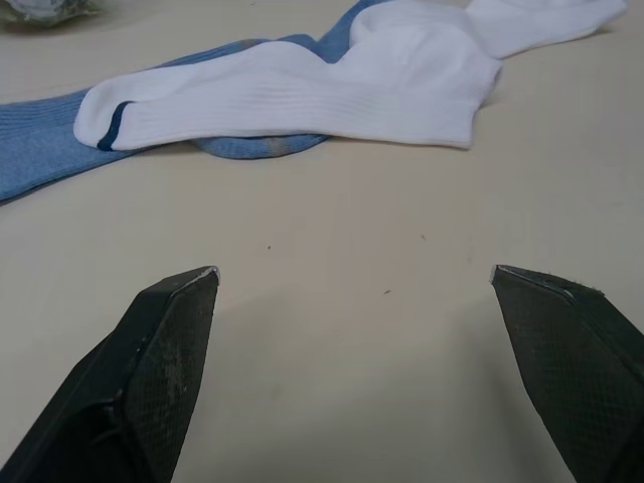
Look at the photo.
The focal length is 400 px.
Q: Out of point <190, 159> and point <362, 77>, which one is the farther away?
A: Point <362, 77>.
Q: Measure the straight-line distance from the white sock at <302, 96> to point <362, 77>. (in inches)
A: 1.6 in.
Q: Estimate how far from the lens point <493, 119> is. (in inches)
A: 7.5 in.
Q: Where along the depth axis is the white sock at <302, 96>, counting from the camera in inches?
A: 7.8 in.
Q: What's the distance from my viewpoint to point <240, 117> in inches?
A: 7.3 in.
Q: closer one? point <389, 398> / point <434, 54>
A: Point <389, 398>.
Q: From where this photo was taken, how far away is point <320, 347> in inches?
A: 4.3 in.
